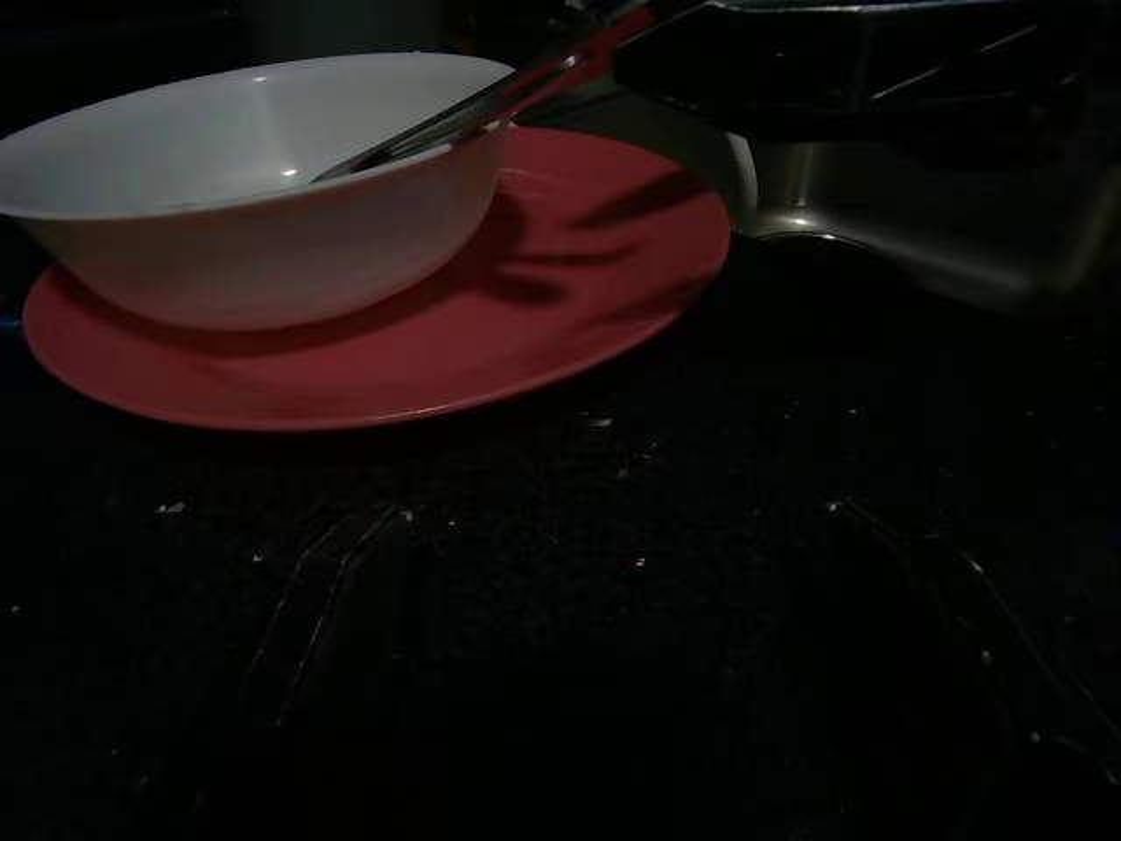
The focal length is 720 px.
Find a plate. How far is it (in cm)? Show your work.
Position in the image: (580, 300)
Endpoints: (83, 393), (720, 199)
Size in pixels = √((720 − 83)² + (393 − 199)²) = 666 px
Real size ≈ 18.5 cm
Distance = focal length × real size ÷ size in pixels = 720 × 18.5 ÷ 666 = 20.0 cm
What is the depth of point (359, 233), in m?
0.17
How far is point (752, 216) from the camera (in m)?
0.26
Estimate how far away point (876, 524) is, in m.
0.09
